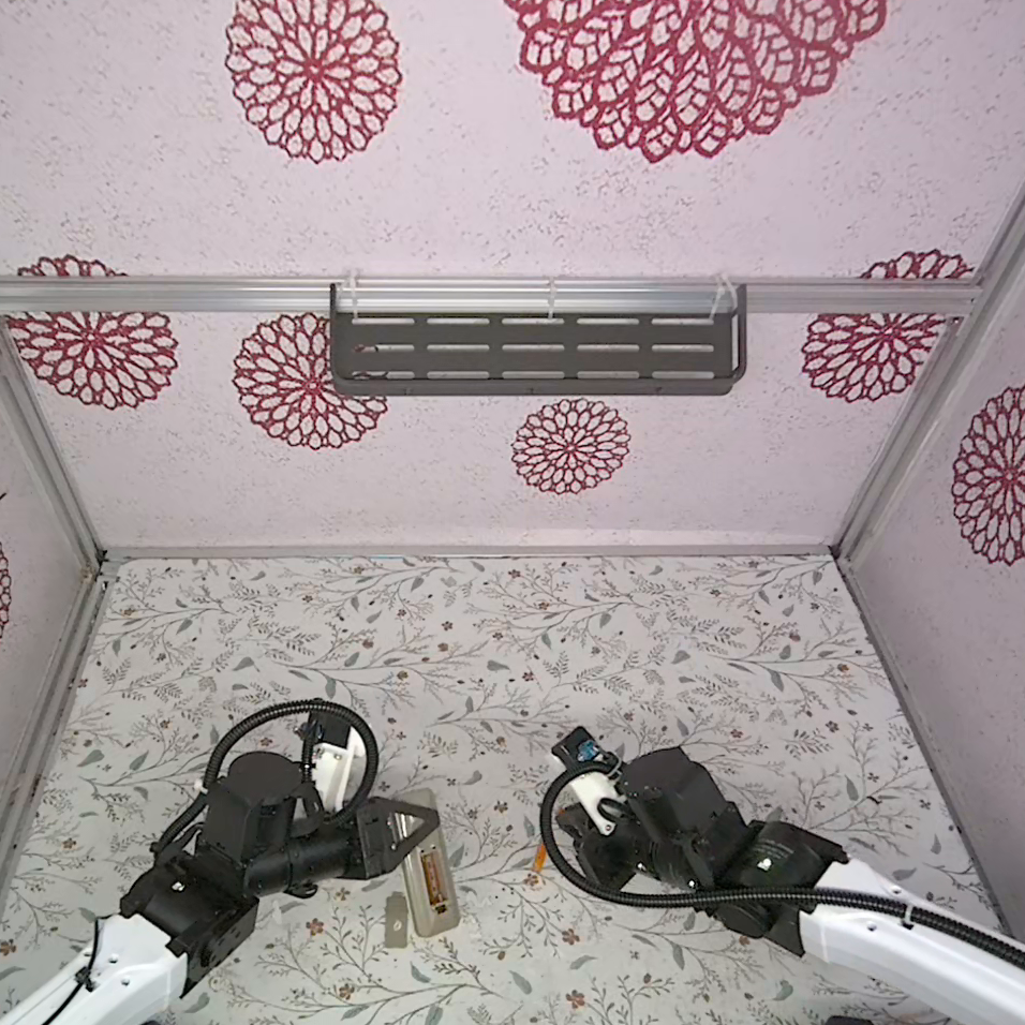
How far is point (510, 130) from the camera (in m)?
0.82
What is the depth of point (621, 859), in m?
0.70
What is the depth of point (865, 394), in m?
1.08
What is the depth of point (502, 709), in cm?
106.1
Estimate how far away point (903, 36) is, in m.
0.77
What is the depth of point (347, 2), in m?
0.74
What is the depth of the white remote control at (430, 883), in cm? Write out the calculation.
Edge pixels: (420, 838), (440, 928)
Real size ≈ 8.3 cm
Apparent size = √((440 − 420)² + (928 − 838)²) = 92 px
Focal length ≈ 800 px
Distance from the camera = focal length × real size ÷ apparent size = 800 × 8.3 ÷ 92 = 72.2 cm
